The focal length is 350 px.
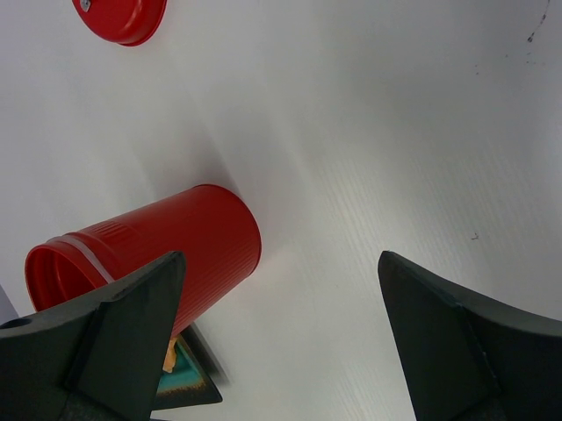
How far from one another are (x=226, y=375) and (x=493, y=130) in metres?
0.385

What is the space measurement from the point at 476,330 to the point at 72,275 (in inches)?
11.05

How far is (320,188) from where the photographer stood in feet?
0.905

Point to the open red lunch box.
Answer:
[167, 246]

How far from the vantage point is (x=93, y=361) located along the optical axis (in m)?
0.078

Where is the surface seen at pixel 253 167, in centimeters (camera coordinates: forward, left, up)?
(30.1, 2.7, 4.0)

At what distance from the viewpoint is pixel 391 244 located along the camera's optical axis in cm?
26.3

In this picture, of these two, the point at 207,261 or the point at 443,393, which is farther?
the point at 207,261

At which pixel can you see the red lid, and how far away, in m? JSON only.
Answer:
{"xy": [123, 17], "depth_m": 0.288}

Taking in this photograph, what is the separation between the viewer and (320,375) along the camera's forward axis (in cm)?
34.4

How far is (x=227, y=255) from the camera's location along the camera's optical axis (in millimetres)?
283

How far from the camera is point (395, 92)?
0.743ft

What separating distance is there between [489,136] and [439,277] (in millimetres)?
145

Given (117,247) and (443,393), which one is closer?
(443,393)

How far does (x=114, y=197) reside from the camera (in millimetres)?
413

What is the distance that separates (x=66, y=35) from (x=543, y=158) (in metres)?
0.447

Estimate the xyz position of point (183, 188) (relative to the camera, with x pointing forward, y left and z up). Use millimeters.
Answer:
(351, 104, 27)

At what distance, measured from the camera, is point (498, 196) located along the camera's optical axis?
0.712 ft
